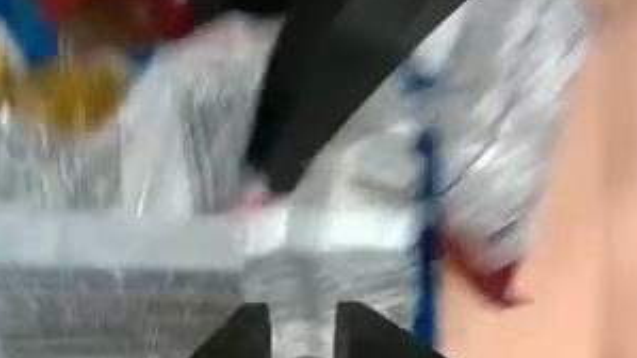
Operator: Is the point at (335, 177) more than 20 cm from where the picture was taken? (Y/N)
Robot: N.
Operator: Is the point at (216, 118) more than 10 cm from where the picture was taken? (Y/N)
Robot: Y.
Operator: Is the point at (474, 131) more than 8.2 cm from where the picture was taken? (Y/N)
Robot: Y.
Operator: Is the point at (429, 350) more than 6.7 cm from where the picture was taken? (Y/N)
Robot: Y.
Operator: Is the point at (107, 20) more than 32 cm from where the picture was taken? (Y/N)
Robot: N.
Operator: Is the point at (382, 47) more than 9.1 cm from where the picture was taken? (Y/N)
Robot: Y.
